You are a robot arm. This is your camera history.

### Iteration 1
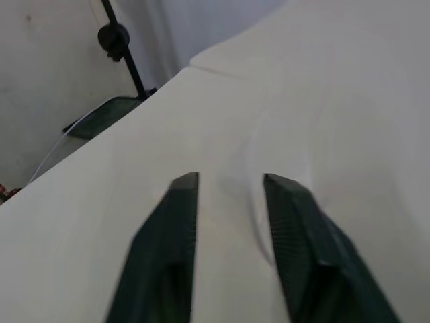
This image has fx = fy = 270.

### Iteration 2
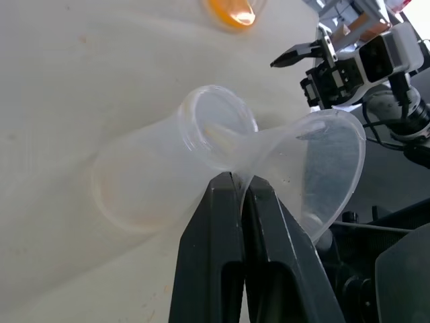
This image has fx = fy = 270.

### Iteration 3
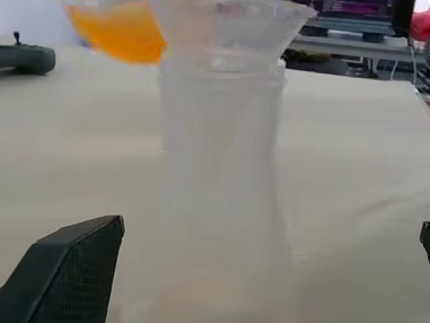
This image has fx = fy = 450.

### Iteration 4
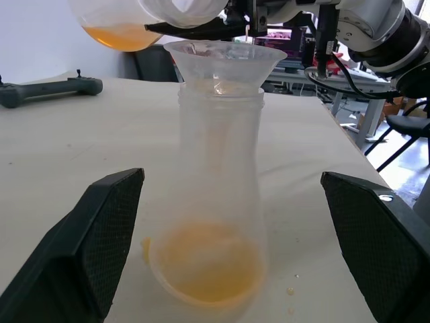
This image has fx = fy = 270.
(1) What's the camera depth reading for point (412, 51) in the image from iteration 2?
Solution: approx. 26.6cm
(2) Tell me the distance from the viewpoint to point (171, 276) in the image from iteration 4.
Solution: approx. 18.3cm
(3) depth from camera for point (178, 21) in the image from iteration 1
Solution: approx. 90.1cm
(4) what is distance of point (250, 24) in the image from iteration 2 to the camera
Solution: approx. 42.8cm
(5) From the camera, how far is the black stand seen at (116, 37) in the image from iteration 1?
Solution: approx. 82.9cm
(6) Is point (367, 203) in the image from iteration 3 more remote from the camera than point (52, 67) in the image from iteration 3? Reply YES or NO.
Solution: NO
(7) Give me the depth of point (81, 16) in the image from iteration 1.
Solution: approx. 81.6cm
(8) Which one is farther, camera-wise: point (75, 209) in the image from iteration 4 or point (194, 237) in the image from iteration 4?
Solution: point (194, 237) in the image from iteration 4
